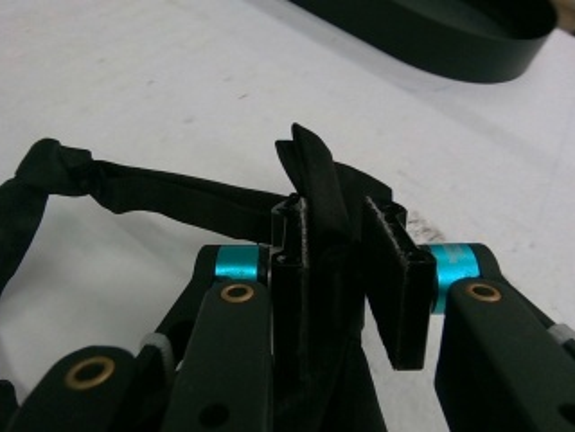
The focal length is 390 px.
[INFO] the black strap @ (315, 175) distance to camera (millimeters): 116
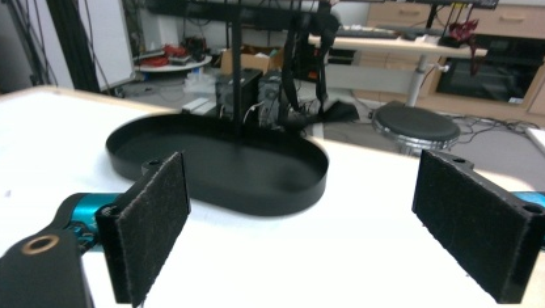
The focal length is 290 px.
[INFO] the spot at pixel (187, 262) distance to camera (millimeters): 248
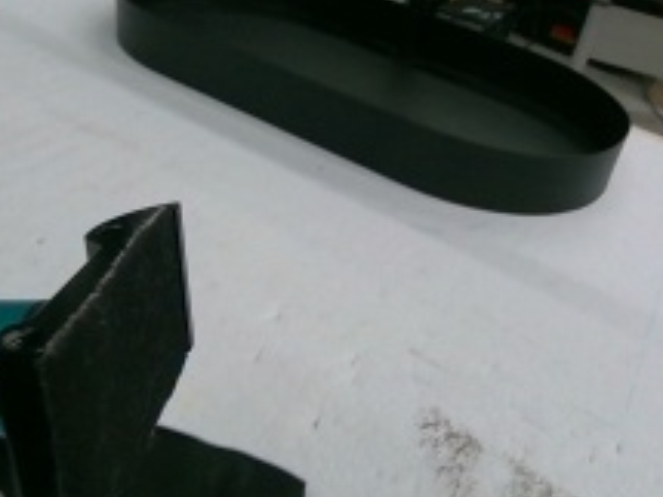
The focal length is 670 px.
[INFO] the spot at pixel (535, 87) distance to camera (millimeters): 387
